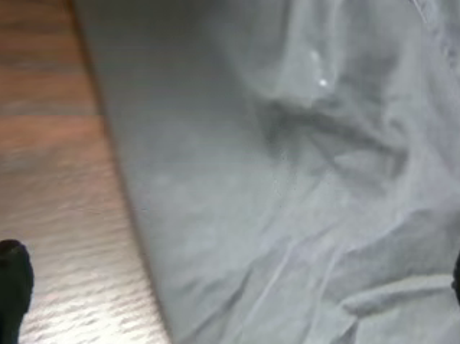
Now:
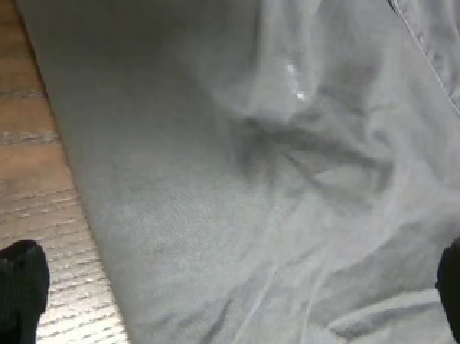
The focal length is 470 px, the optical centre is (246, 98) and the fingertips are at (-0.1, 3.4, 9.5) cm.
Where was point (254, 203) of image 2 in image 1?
[277, 179]
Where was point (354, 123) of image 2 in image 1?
[371, 111]
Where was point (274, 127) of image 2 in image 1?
[298, 111]
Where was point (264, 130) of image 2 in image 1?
[288, 112]
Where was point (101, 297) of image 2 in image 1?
[132, 261]
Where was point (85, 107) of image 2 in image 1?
[125, 83]
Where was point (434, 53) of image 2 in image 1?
[449, 50]
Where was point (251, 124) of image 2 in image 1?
[276, 107]
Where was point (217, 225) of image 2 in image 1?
[242, 197]
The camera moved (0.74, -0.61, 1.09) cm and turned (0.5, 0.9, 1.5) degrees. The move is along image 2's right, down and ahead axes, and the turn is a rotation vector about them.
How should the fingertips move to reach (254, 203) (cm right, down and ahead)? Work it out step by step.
Same point in image 1: (277, 179)
Lens distortion: small
With the camera's turn undone = (277, 179) rotated by (-0.5, -0.9, -1.5) degrees = (272, 182)
Shift in y = 182 - 203 = -21 px
Pixels from centre = 182 - 98 = 84 px
Depth = (focal length · move down - pixels from centre · move ahead) / shift = (470 · (-0.61) - 84 · 1.09) / (-21) = (-286.7 - 91.56) / (-21) = -378.26 / (-21) = 18.0 cm
Right of the camera = (x - centre x) · depth / focal length = (254 - 246) · 18.0 / 470 = 0.3 cm
Down from the camera = (y - centre y) · depth / focal length = (203 - 98) · 18.0 / 470 = 4.0 cm
From the fingertips = (right, down, depth) - fingertips = (0.3, 4.0, 18.0) - (-0.1, 3.4, 9.5) = (0.4, 0.6, 8.5) cm
Between the fingers? no
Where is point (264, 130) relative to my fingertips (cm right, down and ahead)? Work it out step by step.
Same point in image 1: (288, 112)
Lens distortion: small
With the camera's turn undone = (288, 112) rotated by (-0.5, -0.9, -1.5) degrees = (281, 115)
Shift in x = 281 - 264 = 17 px
Pixels from centre = 281 - 246 = 35 px
Depth = (focal length · move right - pixels from centre · move ahead) / shift = (470 · 0.74 - 35 · 1.09) / 17 = (347.8 - 38.15) / 17 = 309.65 / 17 = 18.2 cm
Right of the camera = (x - centre x) · depth / focal length = (264 - 246) · 18.2 / 470 = 0.7 cm
Down from the camera = (y - centre y) · depth / focal length = (130 - 98) · 18.2 / 470 = 1.2 cm
From the fingertips = (right, down, depth) - fingertips = (0.7, 1.2, 18.2) - (-0.1, 3.4, 9.5) = (0.8, -2.2, 8.7) cm
Between the fingers? no
